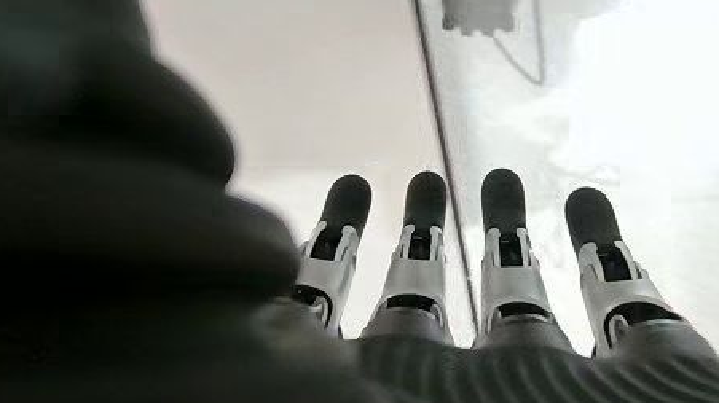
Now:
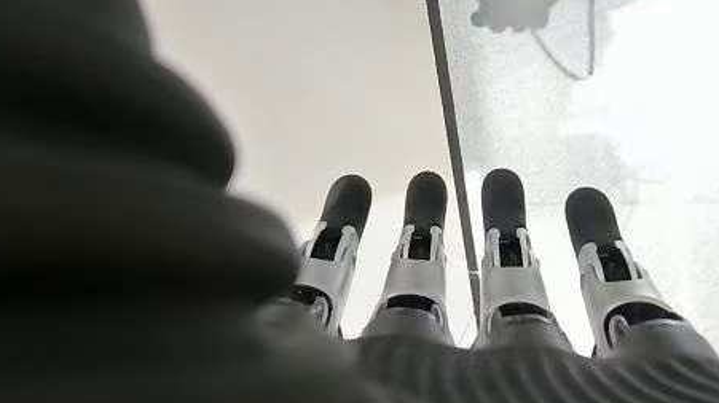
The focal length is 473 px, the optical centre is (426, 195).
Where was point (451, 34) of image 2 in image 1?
[432, 43]
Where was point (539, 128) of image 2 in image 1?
[522, 133]
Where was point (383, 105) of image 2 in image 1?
[371, 110]
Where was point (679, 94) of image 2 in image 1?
[656, 96]
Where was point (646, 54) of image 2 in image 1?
[623, 59]
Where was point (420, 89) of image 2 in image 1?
[405, 96]
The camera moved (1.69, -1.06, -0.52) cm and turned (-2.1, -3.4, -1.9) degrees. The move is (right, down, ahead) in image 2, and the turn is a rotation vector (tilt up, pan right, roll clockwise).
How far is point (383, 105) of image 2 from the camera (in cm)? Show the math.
In image 1: (371, 110)
Lens distortion: small
Corrected for the turn = (371, 110) rotated by (2.1, 3.4, 1.9) degrees = (402, 91)
Shift in x = 402 - 383 = 19 px
Pixels from centre = 402 - 426 = -24 px
Depth = (focal length × move right - pixels from centre × move ahead) / shift = (473 × 1.69 - (-24) × (-0.52)) / 19 = (799.37 - 12.48) / 19 = 786.89 / 19 = 41.4 cm
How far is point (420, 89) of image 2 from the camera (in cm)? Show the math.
In image 1: (405, 96)
Lens distortion: small
Corrected for the turn = (405, 96) rotated by (2.1, 3.4, 1.9) degrees = (437, 78)
Shift in x = 437 - 420 = 17 px
Pixels from centre = 437 - 426 = 11 px
Depth = (focal length × move right - pixels from centre × move ahead) / shift = (473 × 1.69 - 11 × (-0.52)) / 17 = (799.37 - (-5.72)) / 17 = 805.09 / 17 = 47.4 cm
